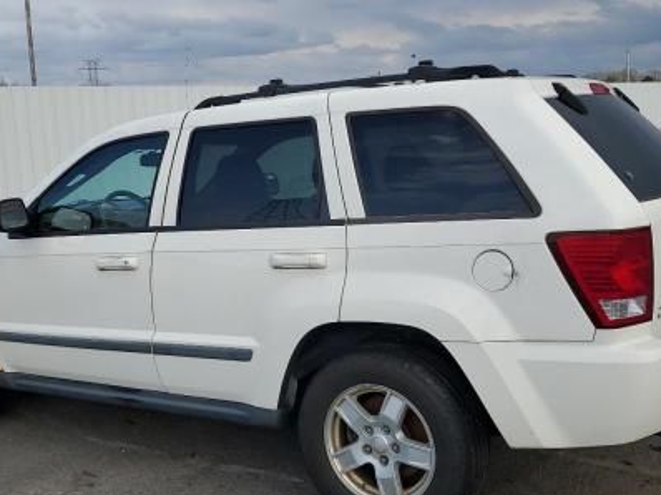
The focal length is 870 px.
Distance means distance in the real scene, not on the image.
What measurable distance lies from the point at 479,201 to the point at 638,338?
0.76 meters

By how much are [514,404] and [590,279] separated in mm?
540

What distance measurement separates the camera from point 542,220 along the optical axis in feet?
10.2

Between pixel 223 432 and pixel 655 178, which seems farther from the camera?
pixel 223 432

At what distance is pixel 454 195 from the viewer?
3.33 metres

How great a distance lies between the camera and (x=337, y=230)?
11.5ft

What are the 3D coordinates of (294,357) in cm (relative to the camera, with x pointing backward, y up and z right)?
(-366, -47, -15)

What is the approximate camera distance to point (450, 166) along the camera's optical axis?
11.0 ft

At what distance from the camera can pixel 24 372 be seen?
4756 mm

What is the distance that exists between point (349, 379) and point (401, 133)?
101 cm

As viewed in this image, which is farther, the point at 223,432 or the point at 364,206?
the point at 223,432

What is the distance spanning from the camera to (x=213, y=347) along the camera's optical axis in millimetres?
3865

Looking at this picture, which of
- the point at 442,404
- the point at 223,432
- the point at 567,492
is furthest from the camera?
the point at 223,432

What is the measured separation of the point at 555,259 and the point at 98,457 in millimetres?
2843

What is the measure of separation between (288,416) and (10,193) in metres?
7.34

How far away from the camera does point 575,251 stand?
305cm

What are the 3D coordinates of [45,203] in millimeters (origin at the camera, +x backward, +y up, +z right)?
(-4596, 232, -1507)

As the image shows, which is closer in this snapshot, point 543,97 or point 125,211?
point 543,97

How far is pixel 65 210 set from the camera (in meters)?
4.47

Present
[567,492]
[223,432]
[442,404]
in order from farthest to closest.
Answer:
[223,432] → [567,492] → [442,404]

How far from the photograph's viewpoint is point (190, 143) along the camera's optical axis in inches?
161

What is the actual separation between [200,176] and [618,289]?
6.44ft

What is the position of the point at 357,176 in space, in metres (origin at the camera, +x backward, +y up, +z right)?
(-3.54, 0.29, 0.11)
